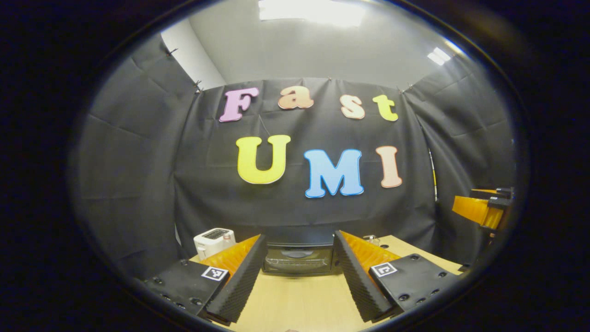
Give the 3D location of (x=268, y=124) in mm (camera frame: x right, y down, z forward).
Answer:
(-181, -351, 973)

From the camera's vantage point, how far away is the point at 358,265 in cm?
7.4

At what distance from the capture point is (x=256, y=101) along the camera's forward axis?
1035mm

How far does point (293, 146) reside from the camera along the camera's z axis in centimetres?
92.2

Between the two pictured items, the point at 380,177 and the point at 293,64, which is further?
the point at 293,64

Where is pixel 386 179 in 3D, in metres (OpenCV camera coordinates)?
(0.604, 0.082, 0.844)

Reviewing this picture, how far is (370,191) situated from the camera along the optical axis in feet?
2.740

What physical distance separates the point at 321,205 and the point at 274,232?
340mm

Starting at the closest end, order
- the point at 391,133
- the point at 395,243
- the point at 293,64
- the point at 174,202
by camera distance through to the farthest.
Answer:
the point at 395,243 → the point at 174,202 → the point at 391,133 → the point at 293,64

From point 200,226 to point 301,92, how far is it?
4.544 feet

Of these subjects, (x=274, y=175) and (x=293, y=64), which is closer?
(x=274, y=175)

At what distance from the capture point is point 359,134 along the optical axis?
3.031ft

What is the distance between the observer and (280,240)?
806 millimetres

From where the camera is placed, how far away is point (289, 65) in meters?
2.029

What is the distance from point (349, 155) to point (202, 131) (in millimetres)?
1121

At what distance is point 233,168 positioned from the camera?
901 millimetres

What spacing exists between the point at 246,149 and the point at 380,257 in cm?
95.9

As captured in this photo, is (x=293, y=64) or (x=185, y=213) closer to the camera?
(x=185, y=213)

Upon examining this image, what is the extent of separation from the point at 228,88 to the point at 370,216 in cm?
166.1

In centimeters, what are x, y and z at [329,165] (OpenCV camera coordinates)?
(21.3, -2.4, 88.1)

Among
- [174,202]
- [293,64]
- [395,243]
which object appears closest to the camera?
[395,243]

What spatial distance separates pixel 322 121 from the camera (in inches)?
37.45

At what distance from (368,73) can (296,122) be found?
220.4 centimetres
